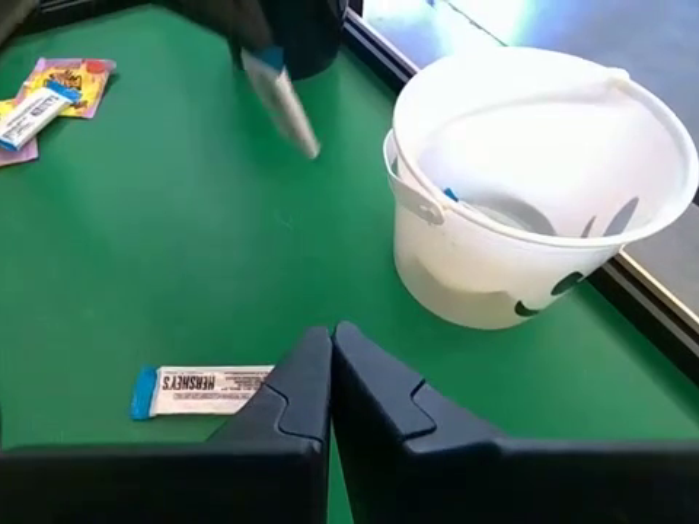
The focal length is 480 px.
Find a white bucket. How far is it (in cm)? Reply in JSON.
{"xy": [530, 130], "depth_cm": 30.2}
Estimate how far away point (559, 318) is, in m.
0.305
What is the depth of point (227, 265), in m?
0.334
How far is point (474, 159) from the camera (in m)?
0.329
